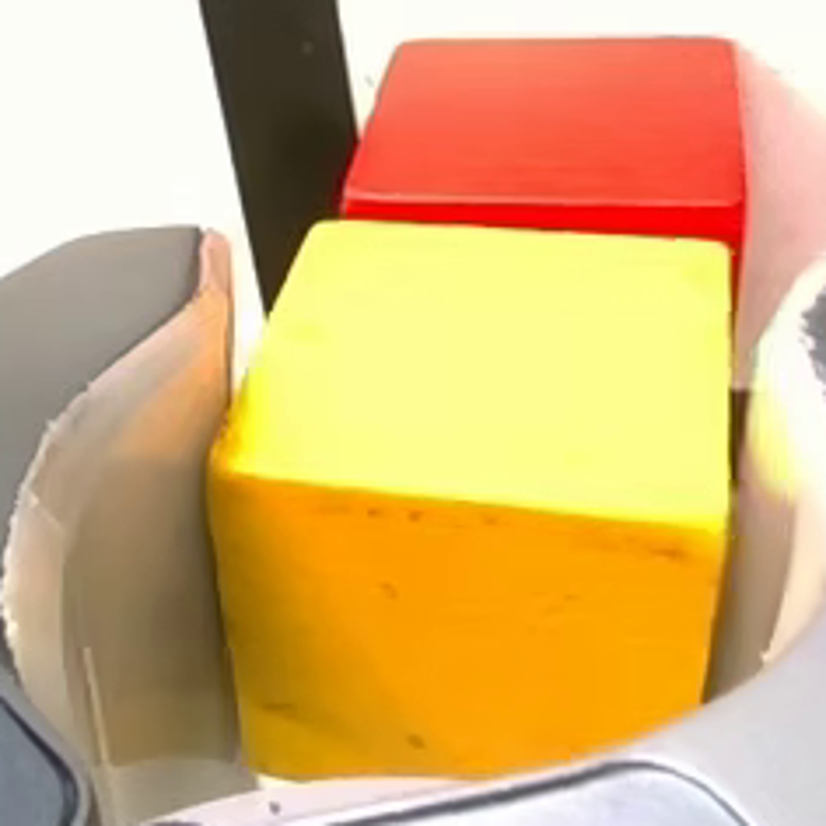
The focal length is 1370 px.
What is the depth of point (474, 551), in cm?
10.1
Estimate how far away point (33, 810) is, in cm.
6.7
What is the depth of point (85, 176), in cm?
19.7
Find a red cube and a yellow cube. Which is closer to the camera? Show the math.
Red cube: at (551, 131), depth ≈ 14.8 cm
Yellow cube: at (470, 491), depth ≈ 9.9 cm
Compare the depths: 9.9 < 14.8
Closer to the camera: yellow cube
